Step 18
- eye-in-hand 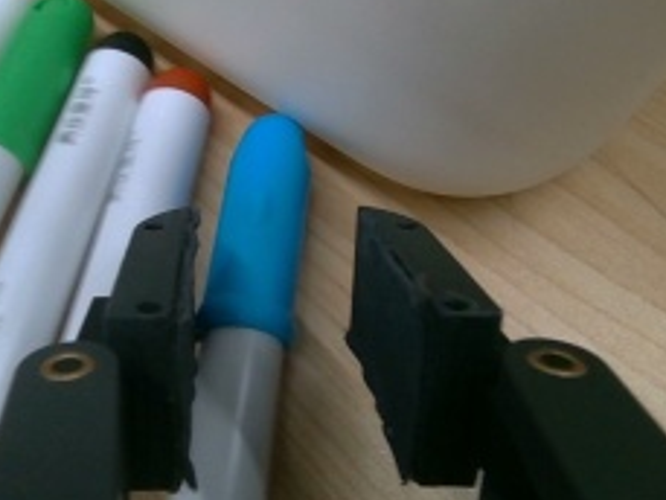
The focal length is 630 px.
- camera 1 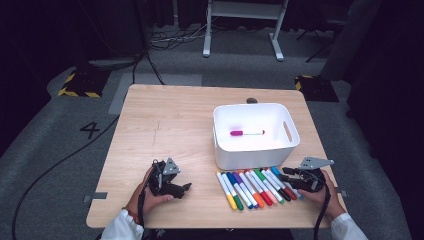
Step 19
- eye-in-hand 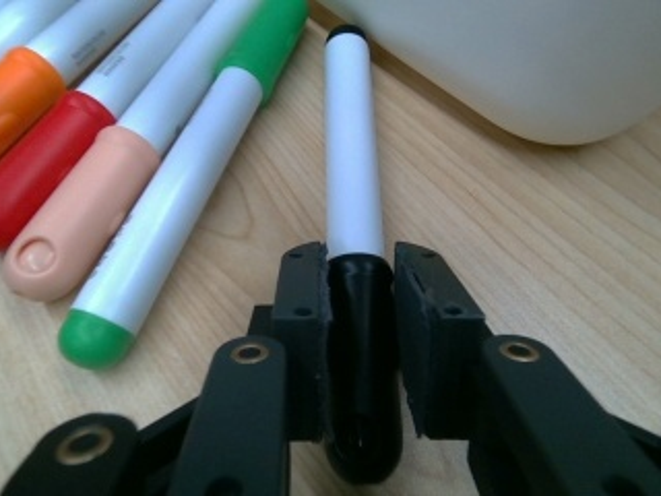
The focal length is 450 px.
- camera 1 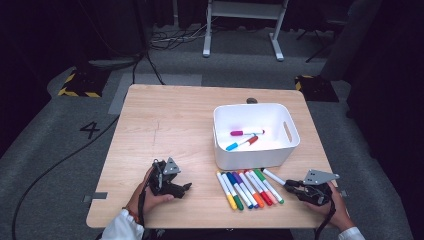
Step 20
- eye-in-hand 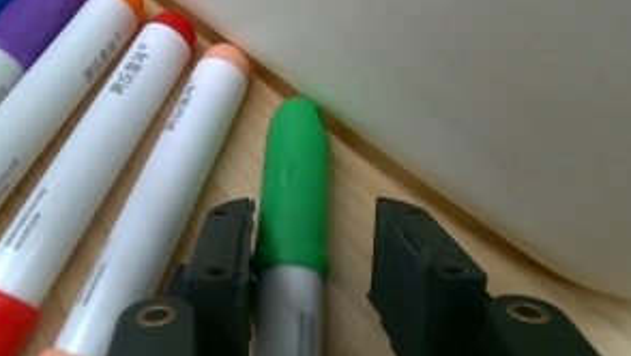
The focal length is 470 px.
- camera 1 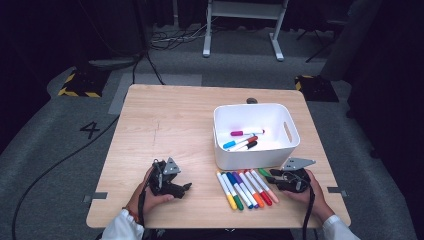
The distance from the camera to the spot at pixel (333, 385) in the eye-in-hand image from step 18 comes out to 4.7 inches.
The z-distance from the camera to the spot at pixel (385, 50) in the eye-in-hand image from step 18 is 4.1 inches.
